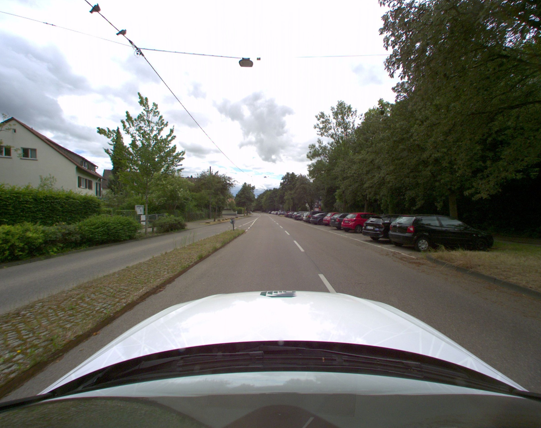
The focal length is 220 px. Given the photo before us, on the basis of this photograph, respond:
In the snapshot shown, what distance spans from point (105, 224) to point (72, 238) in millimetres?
1497

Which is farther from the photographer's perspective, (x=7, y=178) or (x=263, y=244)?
(x=7, y=178)

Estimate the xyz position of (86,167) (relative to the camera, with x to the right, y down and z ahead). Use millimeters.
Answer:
(-27343, -6848, 32924)

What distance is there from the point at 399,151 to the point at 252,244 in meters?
9.27

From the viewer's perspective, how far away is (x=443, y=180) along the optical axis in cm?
961

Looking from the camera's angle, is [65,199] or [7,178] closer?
[65,199]

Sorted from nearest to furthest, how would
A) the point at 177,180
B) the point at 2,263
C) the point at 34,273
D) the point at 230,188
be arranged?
1. the point at 34,273
2. the point at 2,263
3. the point at 177,180
4. the point at 230,188

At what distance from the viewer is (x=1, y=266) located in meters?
6.47

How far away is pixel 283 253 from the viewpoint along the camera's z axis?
25.9 feet

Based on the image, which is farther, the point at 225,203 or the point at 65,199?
the point at 225,203

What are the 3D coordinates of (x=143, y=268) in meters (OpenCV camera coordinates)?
(-3.27, 1.37, 5.73)

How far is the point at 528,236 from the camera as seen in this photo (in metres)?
12.1

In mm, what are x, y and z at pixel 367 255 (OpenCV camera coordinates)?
(3385, 1421, 7524)

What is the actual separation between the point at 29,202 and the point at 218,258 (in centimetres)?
1025

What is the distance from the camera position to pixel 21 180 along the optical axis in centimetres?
2556

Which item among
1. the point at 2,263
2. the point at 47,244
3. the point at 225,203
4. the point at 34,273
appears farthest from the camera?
the point at 225,203

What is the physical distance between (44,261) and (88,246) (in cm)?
207

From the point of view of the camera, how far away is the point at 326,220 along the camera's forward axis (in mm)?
23516

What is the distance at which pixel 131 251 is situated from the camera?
8.86m

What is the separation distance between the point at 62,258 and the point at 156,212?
19157 millimetres

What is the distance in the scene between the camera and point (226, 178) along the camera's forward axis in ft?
95.9

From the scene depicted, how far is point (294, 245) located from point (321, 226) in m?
13.7

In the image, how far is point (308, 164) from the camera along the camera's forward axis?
2920cm
